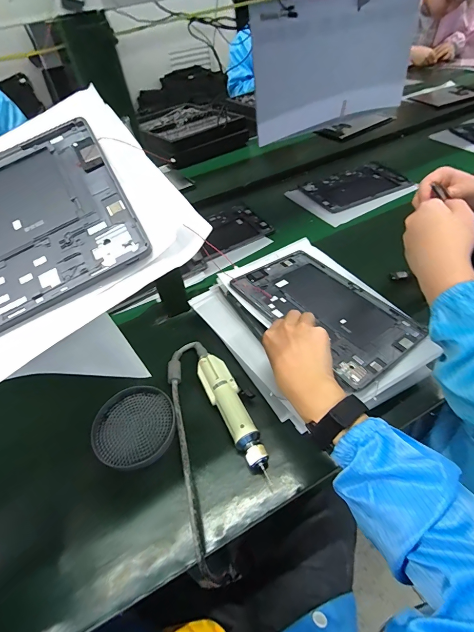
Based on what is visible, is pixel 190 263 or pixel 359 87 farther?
pixel 359 87

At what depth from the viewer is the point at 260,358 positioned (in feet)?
1.57

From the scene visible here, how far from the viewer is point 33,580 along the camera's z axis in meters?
0.36

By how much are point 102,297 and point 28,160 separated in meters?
0.16

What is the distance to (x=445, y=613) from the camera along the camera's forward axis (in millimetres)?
207

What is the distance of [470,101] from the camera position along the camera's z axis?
1.20 meters

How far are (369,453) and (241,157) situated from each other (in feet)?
3.50

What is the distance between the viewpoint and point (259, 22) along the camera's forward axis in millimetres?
695

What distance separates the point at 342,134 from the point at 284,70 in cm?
39.8

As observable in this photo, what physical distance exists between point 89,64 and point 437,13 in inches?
80.12

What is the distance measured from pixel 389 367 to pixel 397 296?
8.45 inches

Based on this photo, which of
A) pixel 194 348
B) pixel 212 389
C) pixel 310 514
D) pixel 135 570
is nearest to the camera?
pixel 135 570

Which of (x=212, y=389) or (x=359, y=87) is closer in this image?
(x=212, y=389)

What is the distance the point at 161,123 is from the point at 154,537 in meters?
1.36

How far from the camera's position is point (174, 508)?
1.262 feet

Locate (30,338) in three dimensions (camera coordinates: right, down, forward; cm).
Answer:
(-14.6, 1.6, 22.9)

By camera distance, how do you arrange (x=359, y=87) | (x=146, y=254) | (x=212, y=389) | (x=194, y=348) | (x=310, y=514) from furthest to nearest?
(x=359, y=87) → (x=310, y=514) → (x=194, y=348) → (x=212, y=389) → (x=146, y=254)

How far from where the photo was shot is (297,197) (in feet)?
2.78

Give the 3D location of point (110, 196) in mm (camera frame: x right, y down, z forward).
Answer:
(-104, -99, 267)

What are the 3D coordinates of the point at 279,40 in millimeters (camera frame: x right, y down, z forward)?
(97, -623, 730)

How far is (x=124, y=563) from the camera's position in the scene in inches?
14.38

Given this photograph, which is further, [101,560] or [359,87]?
[359,87]

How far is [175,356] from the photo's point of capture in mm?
523
